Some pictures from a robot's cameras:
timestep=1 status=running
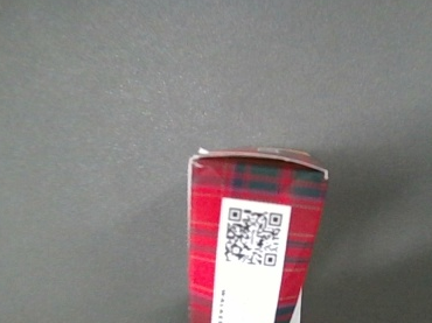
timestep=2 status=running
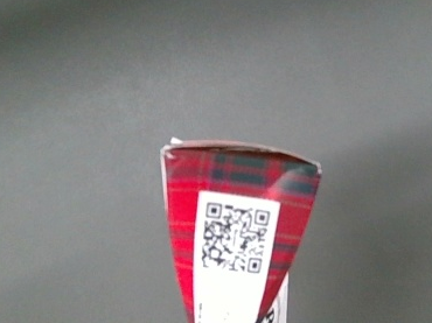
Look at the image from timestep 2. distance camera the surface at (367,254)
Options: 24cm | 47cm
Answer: 47cm
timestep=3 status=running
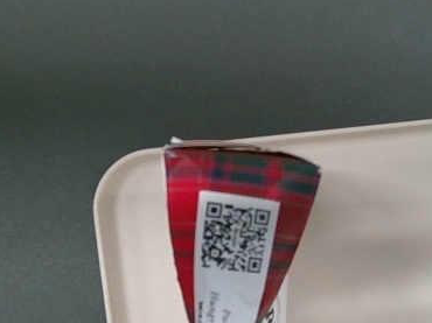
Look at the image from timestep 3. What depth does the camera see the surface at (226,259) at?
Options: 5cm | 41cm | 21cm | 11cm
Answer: 11cm
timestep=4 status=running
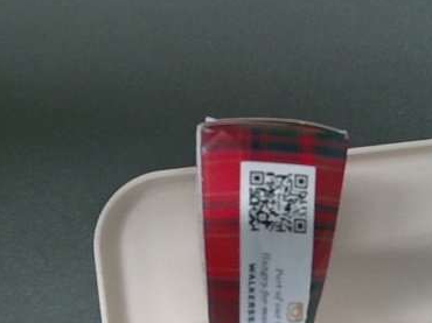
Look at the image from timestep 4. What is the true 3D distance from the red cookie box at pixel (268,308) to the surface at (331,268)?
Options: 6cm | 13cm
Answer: 13cm
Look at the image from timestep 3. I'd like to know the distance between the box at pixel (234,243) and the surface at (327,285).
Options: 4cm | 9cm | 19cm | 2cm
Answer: 19cm
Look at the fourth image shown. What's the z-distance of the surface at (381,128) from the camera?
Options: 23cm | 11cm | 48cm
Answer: 23cm
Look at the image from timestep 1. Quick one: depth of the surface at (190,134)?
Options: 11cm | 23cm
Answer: 23cm
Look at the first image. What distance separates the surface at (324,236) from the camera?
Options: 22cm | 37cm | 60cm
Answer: 22cm
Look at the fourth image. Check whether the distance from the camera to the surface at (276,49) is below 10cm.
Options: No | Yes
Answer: No
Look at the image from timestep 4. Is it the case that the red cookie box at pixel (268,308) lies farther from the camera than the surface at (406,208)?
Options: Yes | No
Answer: No
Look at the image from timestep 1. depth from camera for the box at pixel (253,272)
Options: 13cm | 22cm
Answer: 13cm
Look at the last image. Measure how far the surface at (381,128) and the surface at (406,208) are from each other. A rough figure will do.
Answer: 4cm.
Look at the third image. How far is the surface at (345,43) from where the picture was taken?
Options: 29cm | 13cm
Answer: 29cm
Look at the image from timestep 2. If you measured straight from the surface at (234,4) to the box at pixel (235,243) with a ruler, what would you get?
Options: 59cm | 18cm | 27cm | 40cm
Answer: 40cm
